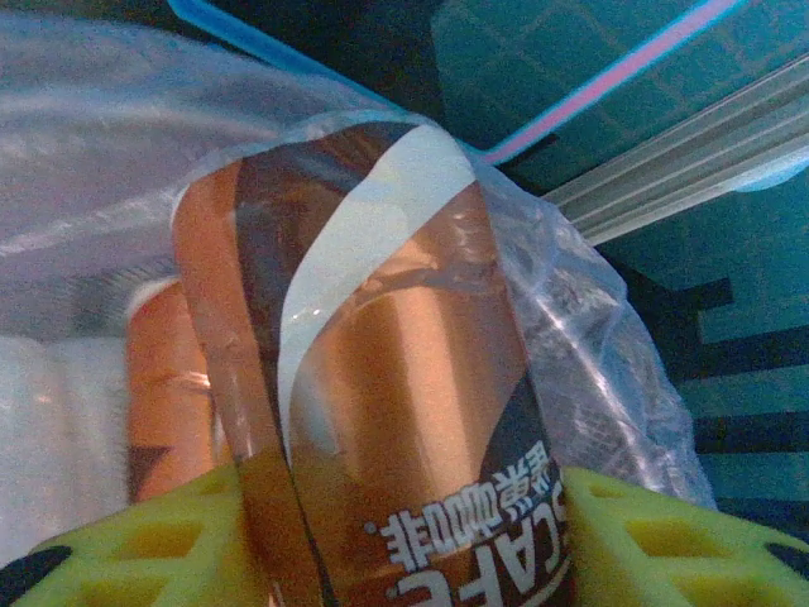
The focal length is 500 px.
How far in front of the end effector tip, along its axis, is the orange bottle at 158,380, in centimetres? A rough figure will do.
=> About 3 cm.
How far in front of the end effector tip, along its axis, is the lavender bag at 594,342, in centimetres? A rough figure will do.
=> About 6 cm.
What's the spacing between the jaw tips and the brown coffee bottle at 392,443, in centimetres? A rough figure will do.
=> I estimate 3 cm.
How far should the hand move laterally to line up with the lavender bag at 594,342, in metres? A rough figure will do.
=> 0.05 m to the right or so.
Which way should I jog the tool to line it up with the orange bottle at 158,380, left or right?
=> Left!
